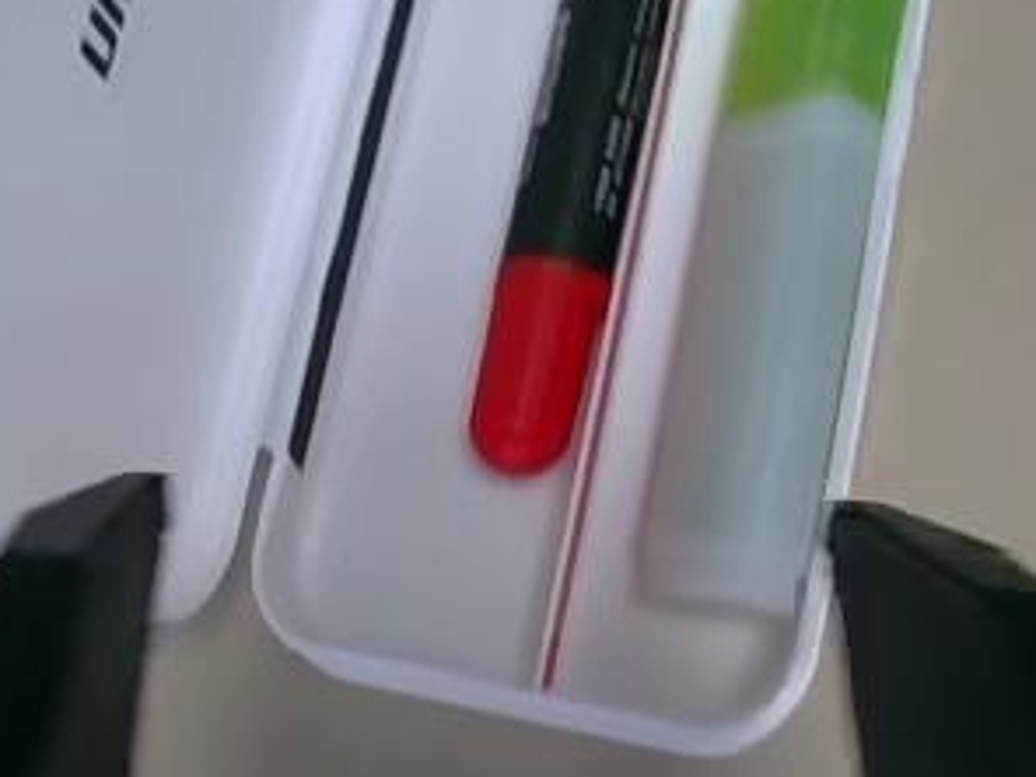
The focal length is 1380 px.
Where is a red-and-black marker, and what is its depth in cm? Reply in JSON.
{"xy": [600, 75], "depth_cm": 21.9}
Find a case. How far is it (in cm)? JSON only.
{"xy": [141, 173], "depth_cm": 20.1}
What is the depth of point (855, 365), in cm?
21.1
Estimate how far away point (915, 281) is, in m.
0.215
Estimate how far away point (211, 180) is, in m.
0.214
